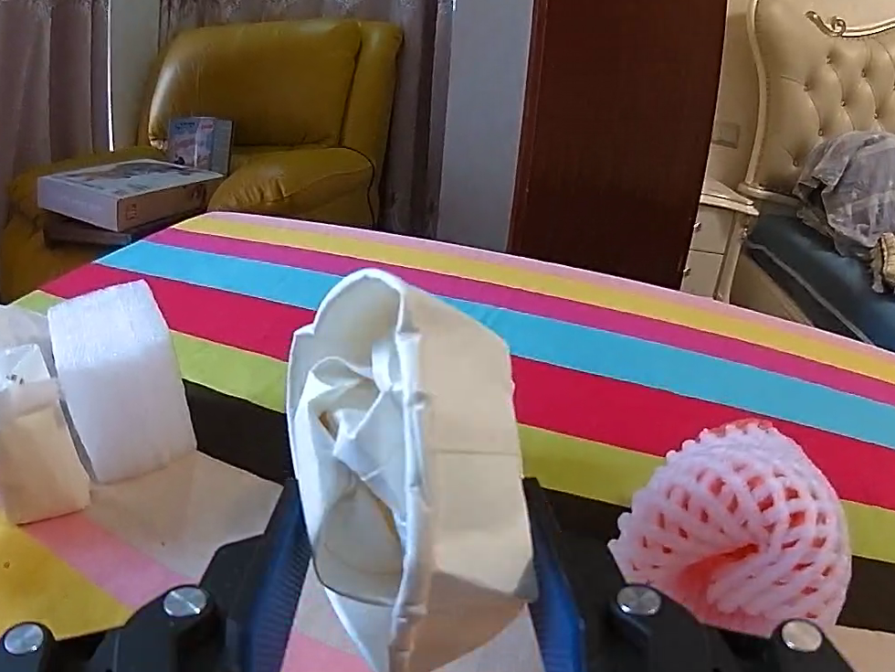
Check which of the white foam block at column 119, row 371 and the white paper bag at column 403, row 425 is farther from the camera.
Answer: the white foam block
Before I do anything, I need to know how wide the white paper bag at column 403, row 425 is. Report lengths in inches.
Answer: around 1.6 in
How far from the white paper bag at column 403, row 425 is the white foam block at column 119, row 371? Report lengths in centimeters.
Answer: around 15.4 cm
